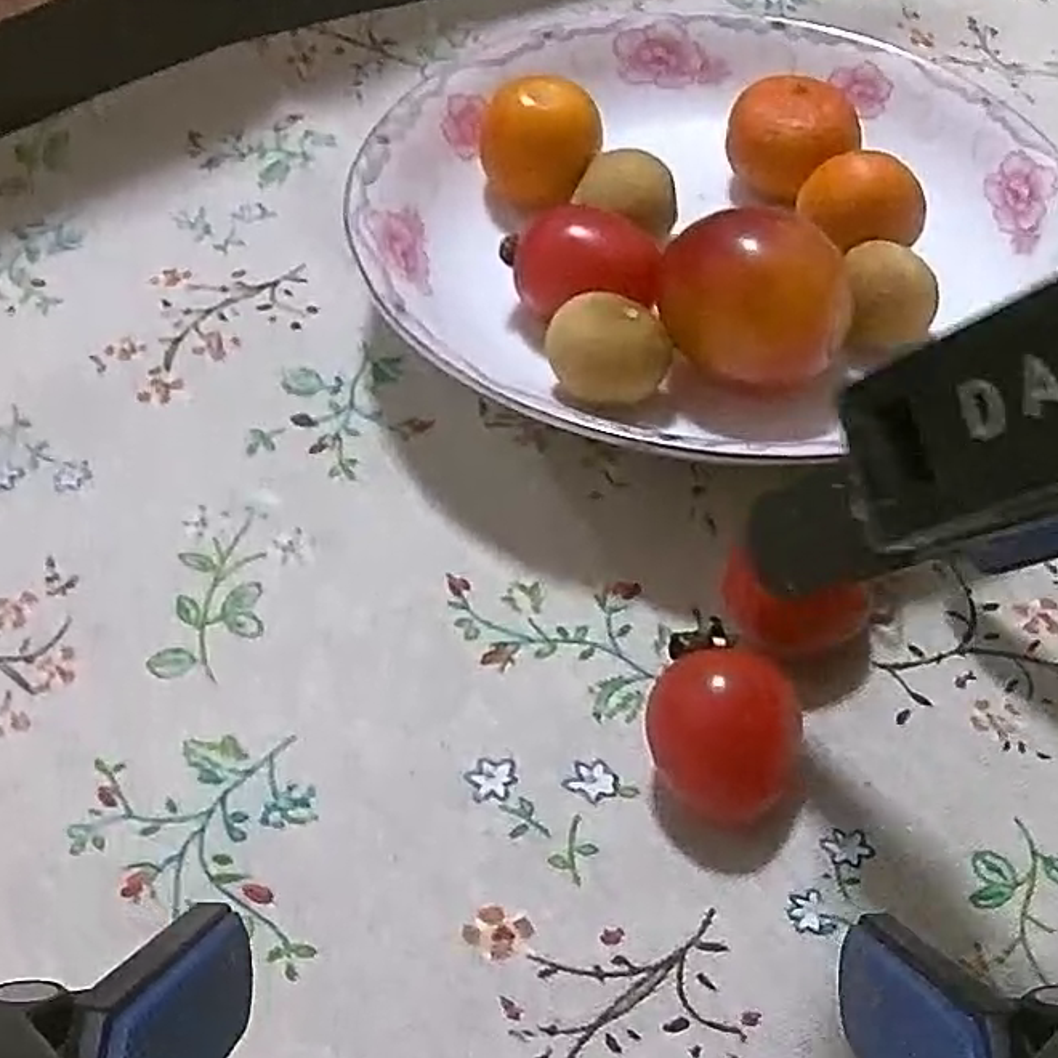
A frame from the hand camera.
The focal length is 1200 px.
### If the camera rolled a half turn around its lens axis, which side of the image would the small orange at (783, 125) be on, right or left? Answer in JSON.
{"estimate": "left"}

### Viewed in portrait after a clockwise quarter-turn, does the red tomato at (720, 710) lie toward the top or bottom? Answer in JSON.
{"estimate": "bottom"}

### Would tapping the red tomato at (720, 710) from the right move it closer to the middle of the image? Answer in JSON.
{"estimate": "yes"}

